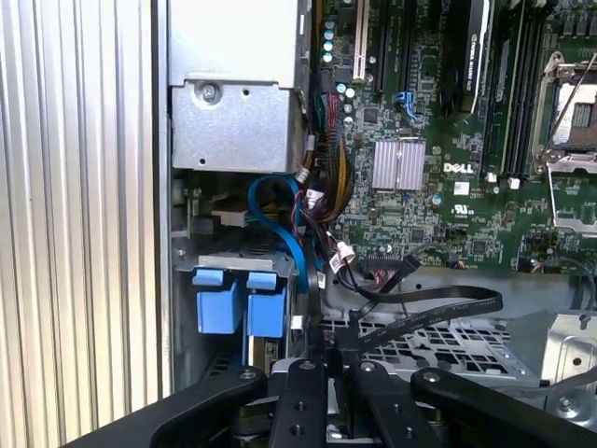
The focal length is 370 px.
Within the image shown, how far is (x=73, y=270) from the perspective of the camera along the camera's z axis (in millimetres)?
385

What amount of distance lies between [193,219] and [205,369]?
0.460ft

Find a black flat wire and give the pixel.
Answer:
(444, 313)

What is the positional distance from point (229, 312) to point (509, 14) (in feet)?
1.024

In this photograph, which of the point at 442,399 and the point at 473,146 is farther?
the point at 473,146

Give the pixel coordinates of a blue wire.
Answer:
(287, 239)

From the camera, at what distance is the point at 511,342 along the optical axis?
31.3cm

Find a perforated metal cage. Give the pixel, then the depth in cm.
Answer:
(449, 340), 33.3 cm

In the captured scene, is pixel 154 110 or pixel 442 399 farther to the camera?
pixel 154 110

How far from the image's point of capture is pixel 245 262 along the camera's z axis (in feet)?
0.705

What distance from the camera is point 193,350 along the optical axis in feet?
0.874

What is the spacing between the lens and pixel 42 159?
0.370 metres

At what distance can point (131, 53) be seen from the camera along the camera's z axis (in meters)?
0.352

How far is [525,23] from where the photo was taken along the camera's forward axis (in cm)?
29.7

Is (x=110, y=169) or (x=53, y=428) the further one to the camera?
(x=53, y=428)

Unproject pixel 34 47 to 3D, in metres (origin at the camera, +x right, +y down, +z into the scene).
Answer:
(-0.257, -0.176, 0.354)

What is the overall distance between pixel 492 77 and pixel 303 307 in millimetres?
247

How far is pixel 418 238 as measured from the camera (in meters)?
0.342

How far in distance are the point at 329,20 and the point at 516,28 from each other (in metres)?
0.150

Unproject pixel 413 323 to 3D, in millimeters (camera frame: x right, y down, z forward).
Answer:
(60, 50, 192)
